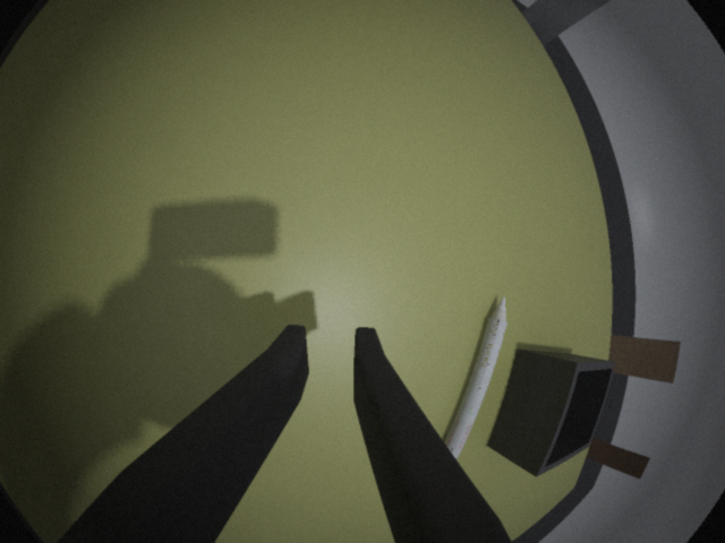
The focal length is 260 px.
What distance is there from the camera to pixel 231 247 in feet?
0.450

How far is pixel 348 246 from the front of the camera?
15.8 centimetres

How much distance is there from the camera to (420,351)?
0.170 m

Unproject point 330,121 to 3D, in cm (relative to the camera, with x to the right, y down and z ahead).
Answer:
(-2.2, -10.1, 15.7)

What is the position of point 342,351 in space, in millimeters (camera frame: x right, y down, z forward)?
(-12, 48, 154)

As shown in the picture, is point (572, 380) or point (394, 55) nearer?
point (572, 380)

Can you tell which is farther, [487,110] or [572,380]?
[487,110]

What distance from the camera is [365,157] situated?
16.4 cm

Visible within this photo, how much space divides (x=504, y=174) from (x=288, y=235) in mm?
194

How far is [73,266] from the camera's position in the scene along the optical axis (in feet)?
0.324

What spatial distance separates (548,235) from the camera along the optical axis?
0.222 meters

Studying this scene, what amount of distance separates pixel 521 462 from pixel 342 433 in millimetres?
153

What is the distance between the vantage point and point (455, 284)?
0.593ft

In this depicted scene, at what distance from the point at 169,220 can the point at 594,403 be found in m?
0.400

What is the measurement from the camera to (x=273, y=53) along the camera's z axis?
0.476ft

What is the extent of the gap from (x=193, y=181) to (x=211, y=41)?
0.134 metres

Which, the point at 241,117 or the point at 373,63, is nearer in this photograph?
the point at 241,117
